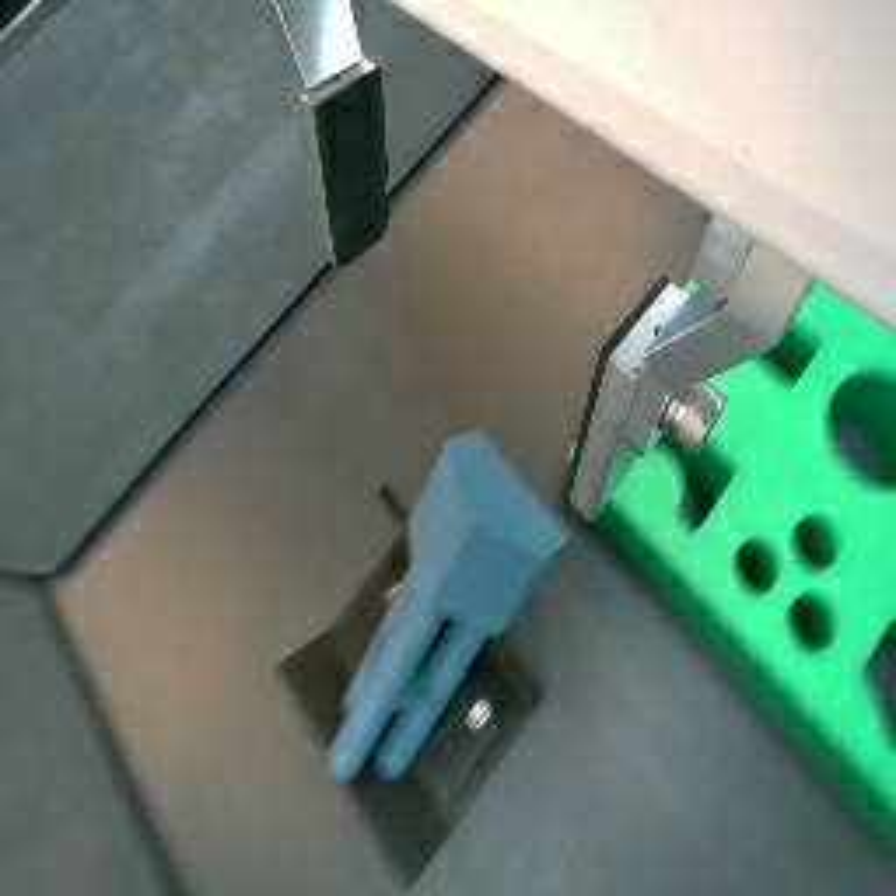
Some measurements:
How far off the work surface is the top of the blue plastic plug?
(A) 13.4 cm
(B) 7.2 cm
A
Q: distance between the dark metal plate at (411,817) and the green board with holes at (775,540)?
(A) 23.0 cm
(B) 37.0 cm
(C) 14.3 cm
A
